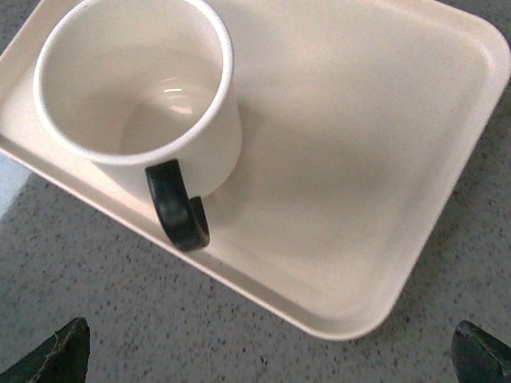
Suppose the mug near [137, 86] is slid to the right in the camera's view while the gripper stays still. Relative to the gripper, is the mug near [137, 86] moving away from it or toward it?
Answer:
toward it
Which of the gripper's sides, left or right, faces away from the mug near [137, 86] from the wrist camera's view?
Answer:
right
